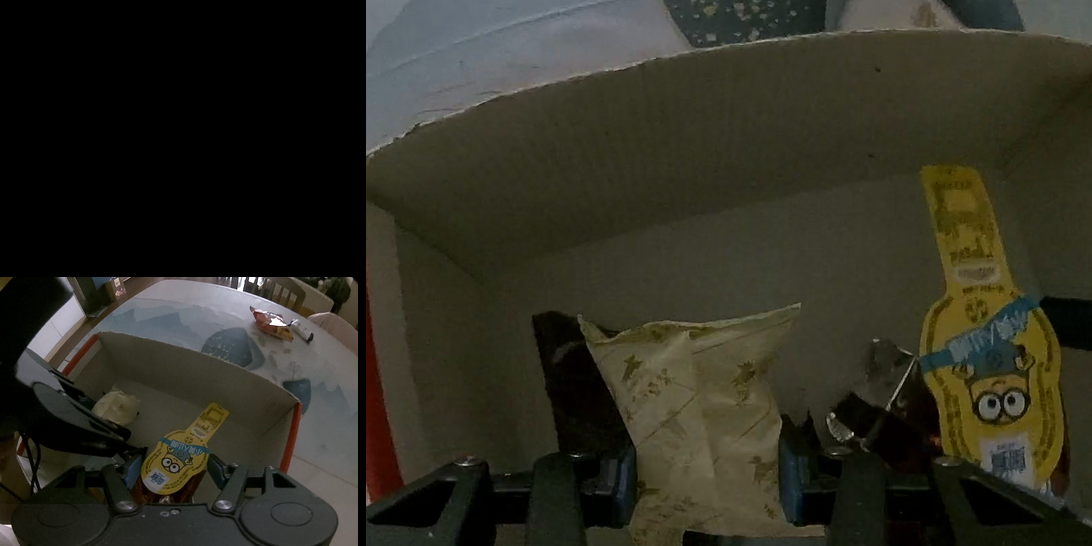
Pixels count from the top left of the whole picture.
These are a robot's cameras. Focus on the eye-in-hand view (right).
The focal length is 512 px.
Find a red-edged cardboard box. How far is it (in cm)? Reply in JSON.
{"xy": [781, 138], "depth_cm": 16.8}
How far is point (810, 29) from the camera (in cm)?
24.1
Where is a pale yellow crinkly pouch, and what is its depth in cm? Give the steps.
Position in the image: (706, 406)
Edge pixels: (689, 322), (704, 531)
Size in pixels = √((704 - 689)² + (531 - 322)²) = 210 px
Real size ≈ 5.5 cm
Distance = focal length · real size / size in pixels = 512 · 5.5 / 210 = 13.4 cm
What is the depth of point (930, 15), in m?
0.250
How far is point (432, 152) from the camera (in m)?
0.116
